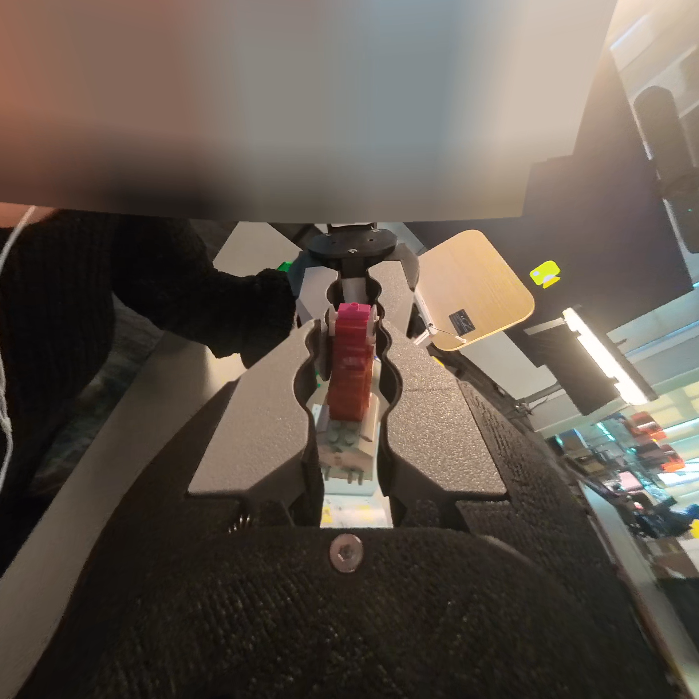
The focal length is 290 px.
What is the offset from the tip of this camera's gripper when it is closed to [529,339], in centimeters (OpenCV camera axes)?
(37.6, -0.8, 46.1)

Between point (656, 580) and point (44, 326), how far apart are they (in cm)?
353.4

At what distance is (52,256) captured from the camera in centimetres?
20.4

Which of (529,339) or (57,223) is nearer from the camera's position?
(57,223)

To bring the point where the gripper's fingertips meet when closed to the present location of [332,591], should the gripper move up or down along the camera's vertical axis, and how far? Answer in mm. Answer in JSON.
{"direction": "down", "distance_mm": 51}

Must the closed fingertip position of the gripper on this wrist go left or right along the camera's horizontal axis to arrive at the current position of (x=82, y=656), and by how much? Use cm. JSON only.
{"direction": "left", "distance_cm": 3.8}

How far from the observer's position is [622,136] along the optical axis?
4.260 ft

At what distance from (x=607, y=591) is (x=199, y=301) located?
37.8 centimetres

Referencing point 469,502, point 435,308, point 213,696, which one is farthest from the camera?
point 435,308

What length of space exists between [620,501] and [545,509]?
668.1cm

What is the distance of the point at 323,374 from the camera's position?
0.15m

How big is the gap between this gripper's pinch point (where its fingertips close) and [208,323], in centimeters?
25.7

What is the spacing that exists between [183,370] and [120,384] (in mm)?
191

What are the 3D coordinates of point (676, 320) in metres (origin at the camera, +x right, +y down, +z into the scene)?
(4.295, -0.384, 3.847)

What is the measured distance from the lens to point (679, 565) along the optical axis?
367.2cm

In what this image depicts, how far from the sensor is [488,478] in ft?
0.22

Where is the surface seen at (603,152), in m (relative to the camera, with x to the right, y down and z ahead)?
(1.160, -0.902, 1.342)

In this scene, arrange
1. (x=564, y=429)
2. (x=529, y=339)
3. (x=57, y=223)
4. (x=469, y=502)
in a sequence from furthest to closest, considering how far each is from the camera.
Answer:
(x=564, y=429), (x=529, y=339), (x=57, y=223), (x=469, y=502)

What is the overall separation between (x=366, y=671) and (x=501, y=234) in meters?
1.89

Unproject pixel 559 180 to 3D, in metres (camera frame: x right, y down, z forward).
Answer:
(1.020, -0.818, 1.423)

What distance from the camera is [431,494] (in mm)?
64

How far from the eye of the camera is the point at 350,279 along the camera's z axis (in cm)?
23.4

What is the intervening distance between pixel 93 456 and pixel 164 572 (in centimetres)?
32.6

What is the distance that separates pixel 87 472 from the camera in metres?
0.28

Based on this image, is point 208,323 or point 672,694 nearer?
point 672,694

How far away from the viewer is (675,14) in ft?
5.94

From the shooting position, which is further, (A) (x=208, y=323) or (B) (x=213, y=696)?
(A) (x=208, y=323)
